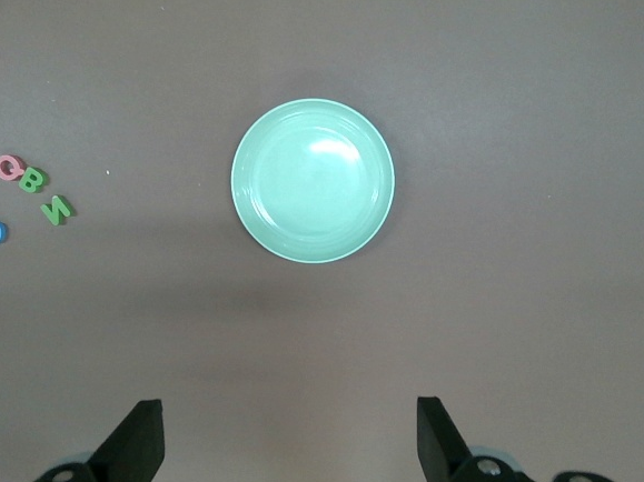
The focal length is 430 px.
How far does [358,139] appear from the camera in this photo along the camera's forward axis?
0.53 metres

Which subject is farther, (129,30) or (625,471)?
(625,471)

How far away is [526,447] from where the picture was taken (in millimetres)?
596

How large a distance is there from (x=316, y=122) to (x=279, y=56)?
9.0 cm

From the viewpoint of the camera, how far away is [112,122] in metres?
0.54

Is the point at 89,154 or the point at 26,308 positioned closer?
the point at 89,154

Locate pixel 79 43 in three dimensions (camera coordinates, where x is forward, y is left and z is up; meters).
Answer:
(0.525, 0.297, 0.242)

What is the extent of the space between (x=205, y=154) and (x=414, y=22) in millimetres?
298

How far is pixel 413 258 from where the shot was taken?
1.825ft

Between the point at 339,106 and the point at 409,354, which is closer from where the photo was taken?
the point at 339,106

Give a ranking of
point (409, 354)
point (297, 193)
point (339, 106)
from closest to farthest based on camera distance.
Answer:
point (339, 106) → point (297, 193) → point (409, 354)

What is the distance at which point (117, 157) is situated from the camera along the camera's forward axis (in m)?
0.55

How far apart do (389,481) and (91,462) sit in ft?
1.97

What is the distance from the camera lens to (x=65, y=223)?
0.56 meters

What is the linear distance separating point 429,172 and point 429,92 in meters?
0.10

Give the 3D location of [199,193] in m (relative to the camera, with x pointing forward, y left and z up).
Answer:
(0.551, 0.157, 0.060)

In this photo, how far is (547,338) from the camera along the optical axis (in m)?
0.57

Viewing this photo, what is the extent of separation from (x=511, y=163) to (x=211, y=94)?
378 mm

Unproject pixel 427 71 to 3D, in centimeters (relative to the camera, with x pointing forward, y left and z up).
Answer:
(51.8, -12.6, 20.3)

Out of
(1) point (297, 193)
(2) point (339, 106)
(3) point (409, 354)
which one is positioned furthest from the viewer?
(3) point (409, 354)

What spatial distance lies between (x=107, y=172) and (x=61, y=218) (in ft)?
0.29

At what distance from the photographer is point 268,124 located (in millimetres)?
522

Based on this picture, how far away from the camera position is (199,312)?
579 mm
